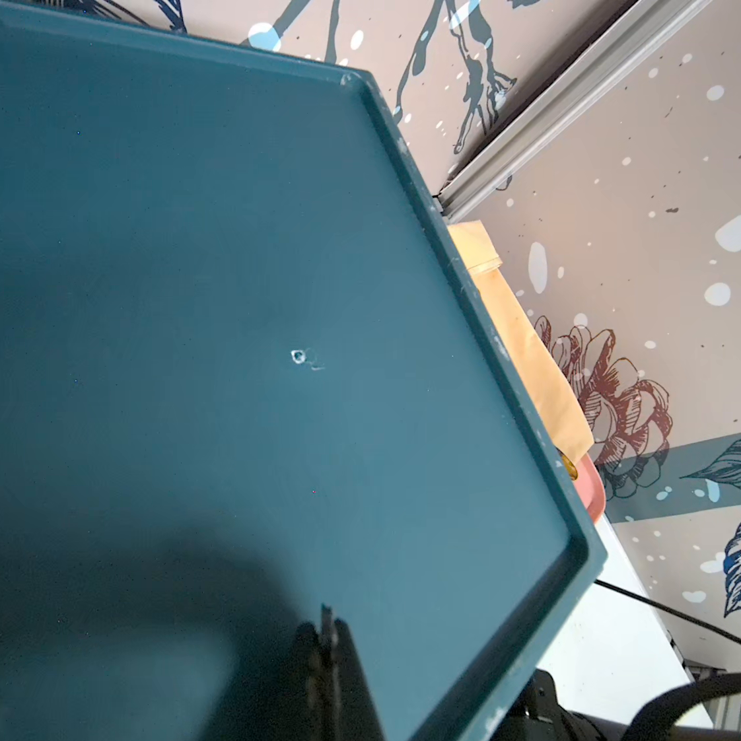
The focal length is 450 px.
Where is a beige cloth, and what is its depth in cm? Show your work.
Location: (552, 394)
Endpoints: (465, 223), (582, 456)
Apparent size = √((582 − 465)² + (456 − 223)²) = 261 px
Actual size ≈ 31.9 cm
Distance from the camera = focal length × actual size / apparent size = 450 × 31.9 / 261 = 55.0 cm
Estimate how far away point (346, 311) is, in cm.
13.8
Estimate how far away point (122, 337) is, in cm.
9.8
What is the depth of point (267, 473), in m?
0.11
